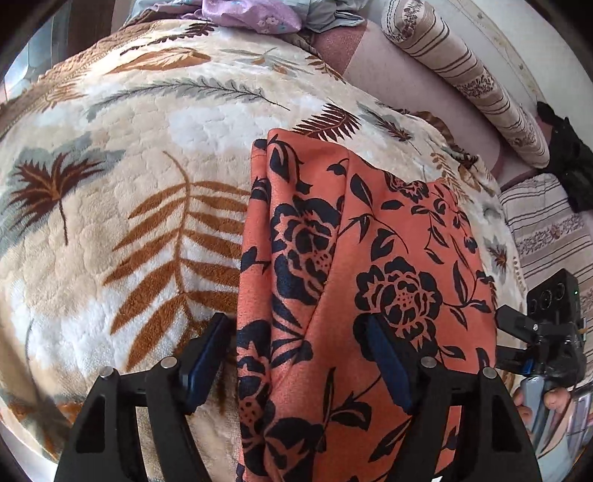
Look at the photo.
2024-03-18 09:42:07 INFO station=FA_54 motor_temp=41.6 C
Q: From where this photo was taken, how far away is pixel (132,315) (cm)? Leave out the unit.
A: 9.2
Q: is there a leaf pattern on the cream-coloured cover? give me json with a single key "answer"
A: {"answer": "yes"}
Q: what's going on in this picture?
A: a folded orange-red cloth with a dark floral print lies on a cream leaf-patterned cover, with black gripper jaws in front and another gripper held by a hand at the right.
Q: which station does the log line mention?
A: the log line mentions station FA_54.
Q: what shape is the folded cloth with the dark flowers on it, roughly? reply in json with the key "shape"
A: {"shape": "rectangle"}
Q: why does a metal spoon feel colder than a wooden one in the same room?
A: metal conducts heat away from your hand faster than wood does.
